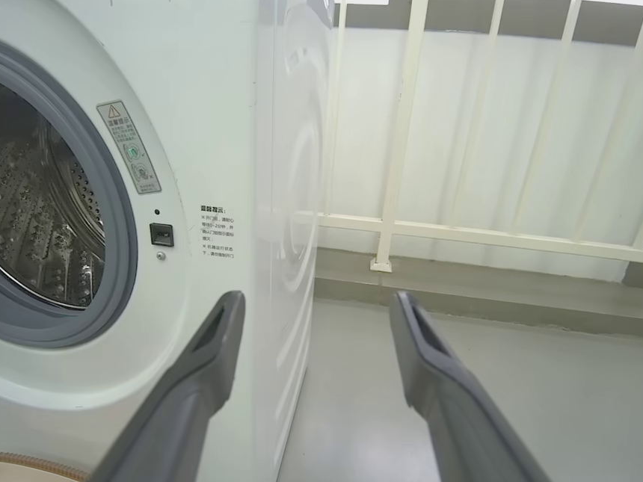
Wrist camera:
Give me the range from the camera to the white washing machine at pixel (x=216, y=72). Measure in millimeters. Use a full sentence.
The estimated depth of the white washing machine at pixel (x=216, y=72) from the camera is 310 mm.

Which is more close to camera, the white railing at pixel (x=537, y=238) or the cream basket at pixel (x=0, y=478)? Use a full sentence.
Of the cream basket at pixel (x=0, y=478) and the white railing at pixel (x=537, y=238), the one nearer the lens is the cream basket.

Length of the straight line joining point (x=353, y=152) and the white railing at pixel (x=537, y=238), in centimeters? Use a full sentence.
Measured in 3D, the distance from point (x=353, y=152) to the white railing at pixel (x=537, y=238) is 72.4 cm.

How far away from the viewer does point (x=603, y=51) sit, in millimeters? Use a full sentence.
Point (x=603, y=51) lies at roughly 1161 mm from the camera.

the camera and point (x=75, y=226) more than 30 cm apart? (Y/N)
Y

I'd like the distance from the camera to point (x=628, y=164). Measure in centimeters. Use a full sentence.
Point (x=628, y=164) is at a depth of 124.3 cm.

